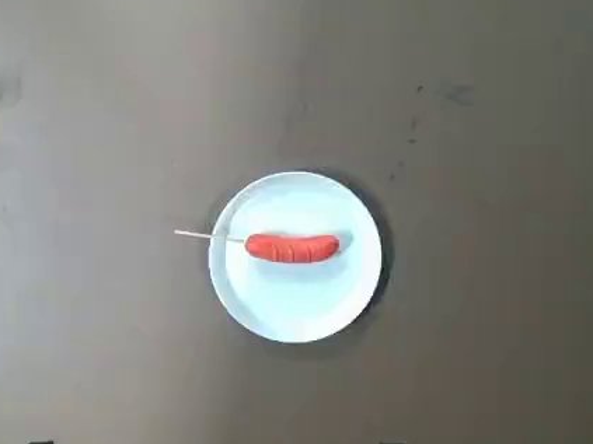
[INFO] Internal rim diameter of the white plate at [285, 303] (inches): 6.8 inches
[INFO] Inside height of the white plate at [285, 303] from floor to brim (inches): 0.5 inches
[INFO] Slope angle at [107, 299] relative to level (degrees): 0 deg
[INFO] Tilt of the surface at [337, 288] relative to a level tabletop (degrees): 4 deg
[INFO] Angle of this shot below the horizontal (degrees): 87 deg
